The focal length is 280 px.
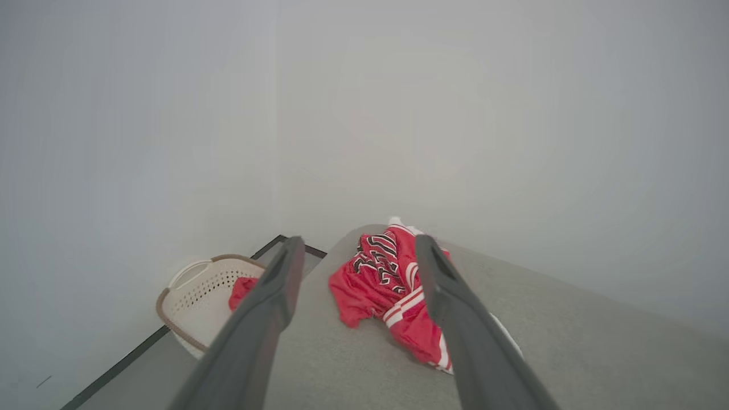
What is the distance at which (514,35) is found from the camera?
0.508 m

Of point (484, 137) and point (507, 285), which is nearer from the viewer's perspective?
point (507, 285)

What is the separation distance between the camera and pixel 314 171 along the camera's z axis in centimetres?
83.8

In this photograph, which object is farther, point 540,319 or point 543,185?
point 543,185

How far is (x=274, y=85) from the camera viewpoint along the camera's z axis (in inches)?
30.47

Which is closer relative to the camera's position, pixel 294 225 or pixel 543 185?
pixel 543 185

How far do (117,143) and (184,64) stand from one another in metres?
0.193

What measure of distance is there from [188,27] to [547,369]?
2.581 feet

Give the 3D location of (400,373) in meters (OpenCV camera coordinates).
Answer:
(0.044, 0.201, 0.318)

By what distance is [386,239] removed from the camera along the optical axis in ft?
1.380

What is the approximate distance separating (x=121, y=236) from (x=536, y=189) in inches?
32.94

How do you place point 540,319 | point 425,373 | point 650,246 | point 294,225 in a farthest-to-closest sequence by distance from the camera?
1. point 294,225
2. point 650,246
3. point 540,319
4. point 425,373

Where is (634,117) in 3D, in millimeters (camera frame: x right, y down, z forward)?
(493, -149, 482)

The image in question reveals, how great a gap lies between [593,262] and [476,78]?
1.617 feet

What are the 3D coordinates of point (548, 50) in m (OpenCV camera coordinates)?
(0.341, -0.271, 0.496)

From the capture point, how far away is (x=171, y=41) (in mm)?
487

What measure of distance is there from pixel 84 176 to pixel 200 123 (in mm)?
231

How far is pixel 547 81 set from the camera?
1.694 feet

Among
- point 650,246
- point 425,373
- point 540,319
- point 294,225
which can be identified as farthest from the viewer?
point 294,225

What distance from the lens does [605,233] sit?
1.921 ft

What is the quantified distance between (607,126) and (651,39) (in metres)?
0.153

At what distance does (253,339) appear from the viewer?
6.4 centimetres

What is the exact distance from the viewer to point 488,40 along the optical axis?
1.733 ft
